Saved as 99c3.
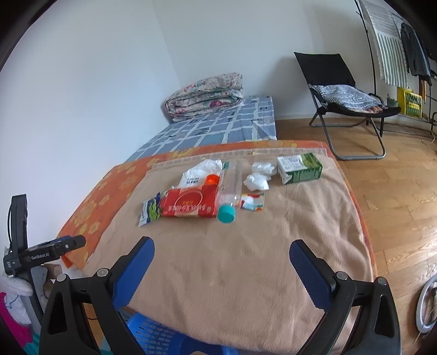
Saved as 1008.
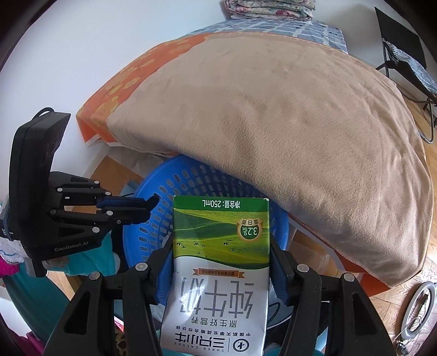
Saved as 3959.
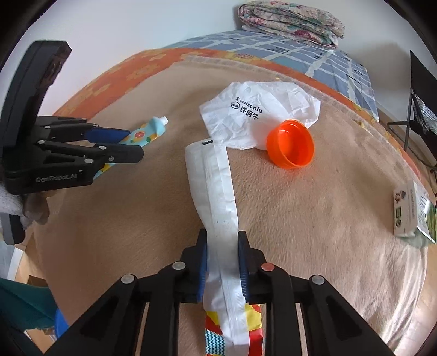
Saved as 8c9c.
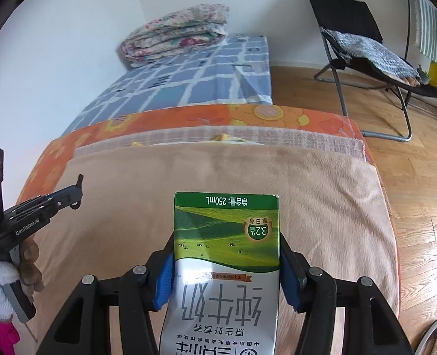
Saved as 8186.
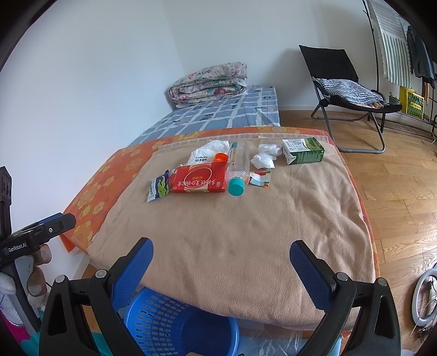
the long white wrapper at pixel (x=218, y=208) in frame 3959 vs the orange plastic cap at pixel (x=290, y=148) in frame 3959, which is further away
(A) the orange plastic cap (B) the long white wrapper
A

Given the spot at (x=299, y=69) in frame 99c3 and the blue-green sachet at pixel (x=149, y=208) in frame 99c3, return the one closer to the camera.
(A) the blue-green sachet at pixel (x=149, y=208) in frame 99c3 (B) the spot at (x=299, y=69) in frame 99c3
A

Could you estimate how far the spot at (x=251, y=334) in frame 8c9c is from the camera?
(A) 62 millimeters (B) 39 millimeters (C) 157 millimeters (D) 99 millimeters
A

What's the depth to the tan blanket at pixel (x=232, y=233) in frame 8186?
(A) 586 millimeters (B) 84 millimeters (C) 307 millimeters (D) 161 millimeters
C

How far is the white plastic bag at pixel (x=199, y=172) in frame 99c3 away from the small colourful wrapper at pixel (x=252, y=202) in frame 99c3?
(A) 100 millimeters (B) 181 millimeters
B

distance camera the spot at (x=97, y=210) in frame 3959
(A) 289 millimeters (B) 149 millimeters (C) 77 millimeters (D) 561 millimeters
B

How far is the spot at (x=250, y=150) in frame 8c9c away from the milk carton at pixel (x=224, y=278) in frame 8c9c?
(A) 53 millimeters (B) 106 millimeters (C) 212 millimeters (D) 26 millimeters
C

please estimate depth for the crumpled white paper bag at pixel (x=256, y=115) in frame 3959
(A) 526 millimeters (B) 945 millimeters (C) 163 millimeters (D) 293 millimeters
C

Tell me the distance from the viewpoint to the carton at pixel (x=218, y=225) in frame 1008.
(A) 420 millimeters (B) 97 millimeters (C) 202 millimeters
B

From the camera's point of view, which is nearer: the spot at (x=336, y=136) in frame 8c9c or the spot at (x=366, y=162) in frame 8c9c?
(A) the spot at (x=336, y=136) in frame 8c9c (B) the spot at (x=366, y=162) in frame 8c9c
B

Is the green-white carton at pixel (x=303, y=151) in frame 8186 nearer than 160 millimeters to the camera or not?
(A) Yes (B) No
B

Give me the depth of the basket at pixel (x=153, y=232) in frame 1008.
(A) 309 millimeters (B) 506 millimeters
A

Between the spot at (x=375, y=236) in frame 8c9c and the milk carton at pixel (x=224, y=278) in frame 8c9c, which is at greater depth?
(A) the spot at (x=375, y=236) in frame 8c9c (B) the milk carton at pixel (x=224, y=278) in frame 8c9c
A

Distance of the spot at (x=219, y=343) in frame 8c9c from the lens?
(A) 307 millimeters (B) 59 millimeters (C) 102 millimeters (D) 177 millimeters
B

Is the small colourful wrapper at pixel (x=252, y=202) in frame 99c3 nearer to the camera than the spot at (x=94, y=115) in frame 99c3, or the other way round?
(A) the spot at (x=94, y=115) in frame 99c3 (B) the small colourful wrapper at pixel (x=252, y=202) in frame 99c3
B

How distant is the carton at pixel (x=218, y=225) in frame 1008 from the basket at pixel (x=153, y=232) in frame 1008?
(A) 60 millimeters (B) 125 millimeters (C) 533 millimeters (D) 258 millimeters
D

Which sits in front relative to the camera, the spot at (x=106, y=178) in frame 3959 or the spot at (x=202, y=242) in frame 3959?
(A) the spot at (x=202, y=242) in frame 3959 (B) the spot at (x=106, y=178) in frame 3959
A

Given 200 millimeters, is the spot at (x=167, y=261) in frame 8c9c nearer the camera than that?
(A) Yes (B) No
A

